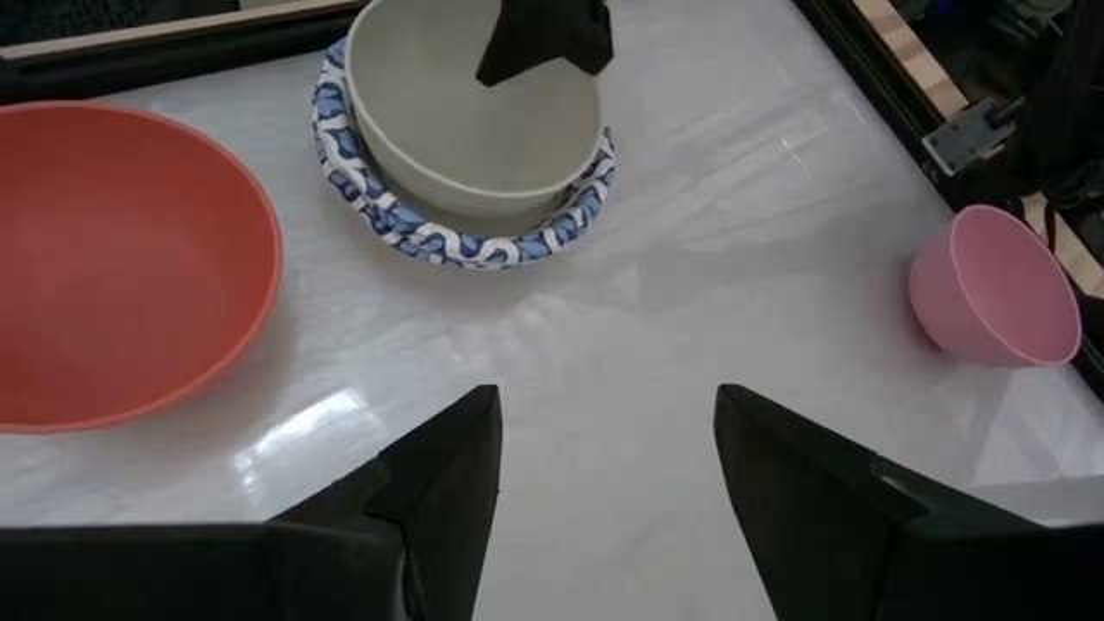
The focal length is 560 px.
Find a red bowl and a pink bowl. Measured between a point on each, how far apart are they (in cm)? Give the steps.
Red bowl: at (140, 230), depth ≈ 29.0 cm
Pink bowl: at (994, 304), depth ≈ 53.5 cm
Gap across the image ≈ 64.3 cm
Depth gap = 53.5 − 29.0 = 24.5 cm
Distance = √(gap across the image² + depth gap²) = √(64.3² + 24.5²) = 68.8 cm
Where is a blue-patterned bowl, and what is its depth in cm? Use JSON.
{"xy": [445, 247], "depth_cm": 31.4}
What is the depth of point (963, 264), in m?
0.540
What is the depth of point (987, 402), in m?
0.514
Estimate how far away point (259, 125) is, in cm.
35.6
